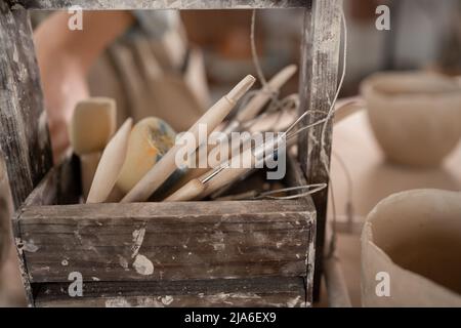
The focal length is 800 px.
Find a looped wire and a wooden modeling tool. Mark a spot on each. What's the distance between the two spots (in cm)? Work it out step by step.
Looped wire: at (292, 189), depth: about 65.6 cm
Wooden modeling tool: at (194, 131), depth: about 63.5 cm
Offset in the image plane: about 9.2 cm
Depth offset = 65.6 - 63.5 = 2.1 cm
Distance = sqrt(offset in the image plane^2 + depth offset^2) = sqrt(9.2^2 + 2.1^2) = 9.4 cm
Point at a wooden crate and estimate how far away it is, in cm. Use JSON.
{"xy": [167, 245], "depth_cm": 62.0}
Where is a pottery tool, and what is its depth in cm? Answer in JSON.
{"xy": [247, 156], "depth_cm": 63.5}
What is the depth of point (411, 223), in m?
0.653
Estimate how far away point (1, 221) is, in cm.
76.4
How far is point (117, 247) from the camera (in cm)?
62.1
